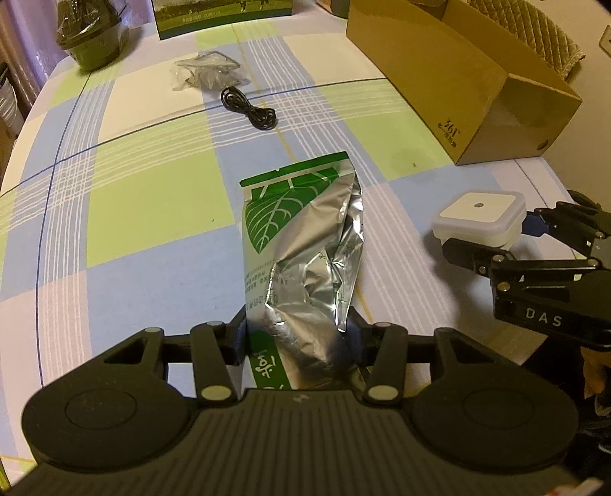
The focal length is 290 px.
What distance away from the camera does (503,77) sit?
168 millimetres

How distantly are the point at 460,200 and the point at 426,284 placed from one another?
0.072 metres

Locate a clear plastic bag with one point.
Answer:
(208, 70)

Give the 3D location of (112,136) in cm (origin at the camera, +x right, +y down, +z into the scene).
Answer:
(-22.8, -13.1, 27.5)

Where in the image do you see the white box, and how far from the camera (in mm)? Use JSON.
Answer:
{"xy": [479, 218], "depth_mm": 161}

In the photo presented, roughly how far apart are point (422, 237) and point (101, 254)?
0.936 ft

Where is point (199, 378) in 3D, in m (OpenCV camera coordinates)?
(-0.027, 0.035, 0.066)

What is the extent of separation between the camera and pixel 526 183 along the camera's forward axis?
0.278 metres

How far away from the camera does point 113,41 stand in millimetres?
330

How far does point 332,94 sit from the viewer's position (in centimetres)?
32.0

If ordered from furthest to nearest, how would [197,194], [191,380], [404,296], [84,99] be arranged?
1. [84,99]
2. [197,194]
3. [404,296]
4. [191,380]

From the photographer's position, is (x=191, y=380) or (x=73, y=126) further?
(x=73, y=126)

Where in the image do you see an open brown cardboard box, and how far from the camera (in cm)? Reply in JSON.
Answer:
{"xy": [457, 84], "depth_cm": 22.6}

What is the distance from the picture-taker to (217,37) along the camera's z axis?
1.280 feet

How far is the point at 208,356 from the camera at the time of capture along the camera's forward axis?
77 millimetres

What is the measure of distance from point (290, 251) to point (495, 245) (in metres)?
0.126

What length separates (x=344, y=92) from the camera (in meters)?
0.324

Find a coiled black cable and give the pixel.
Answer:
(248, 107)

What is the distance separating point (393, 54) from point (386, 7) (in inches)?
2.85

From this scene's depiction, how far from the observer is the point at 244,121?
290 millimetres

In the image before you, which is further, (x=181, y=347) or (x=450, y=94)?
(x=450, y=94)
